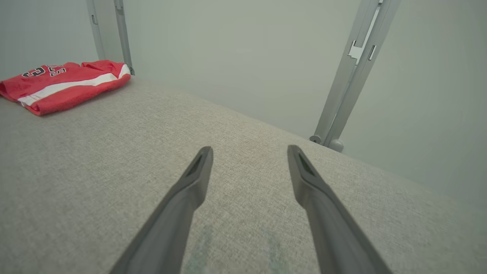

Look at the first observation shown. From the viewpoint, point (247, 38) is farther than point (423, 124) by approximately 0.140 metres.
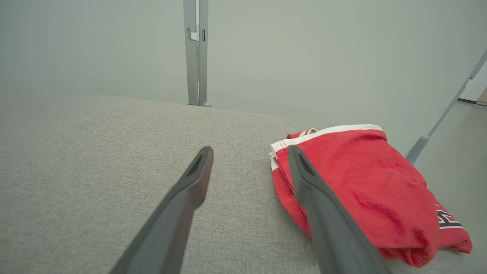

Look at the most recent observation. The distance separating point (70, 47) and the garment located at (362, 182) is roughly 0.963 metres.
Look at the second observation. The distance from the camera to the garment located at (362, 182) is 0.202 metres.
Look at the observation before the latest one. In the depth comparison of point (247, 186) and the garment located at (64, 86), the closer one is point (247, 186).
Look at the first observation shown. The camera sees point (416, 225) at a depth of 0.167 metres.
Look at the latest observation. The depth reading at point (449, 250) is 0.209 metres.
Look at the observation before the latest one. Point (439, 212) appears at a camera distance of 0.190 metres.
